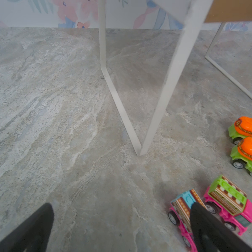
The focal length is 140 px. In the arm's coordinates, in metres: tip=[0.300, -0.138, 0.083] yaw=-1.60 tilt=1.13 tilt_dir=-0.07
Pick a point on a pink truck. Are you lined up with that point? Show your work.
Pink truck: at (183, 209)
Where the gripper would land if lowered vertically: (114, 224)
Gap right in the picture ≈ 0.065 m
Gap up in the picture ≈ 0.008 m
Picture right, in the arm's axes = (cos(yaw), sin(yaw)) = (cos(-1.60), sin(-1.60)) = (-0.029, -1.000)
Picture up, in the arm's axes = (-sin(yaw), cos(yaw)) = (1.000, -0.029)
Move = gap right × picture right + gap up × picture up = 0.065 × (-0.029, -1.000) + 0.008 × (1.000, -0.029) = (0.006, -0.065) m
Target = tip + move = (0.300, -0.138) + (0.006, -0.065) = (0.306, -0.203) m
Distance to move = √(0.006² + (-0.065)²) = 0.065 m
Lined up (within 0.02 m)? 0.065 ≥ 0.02, so no
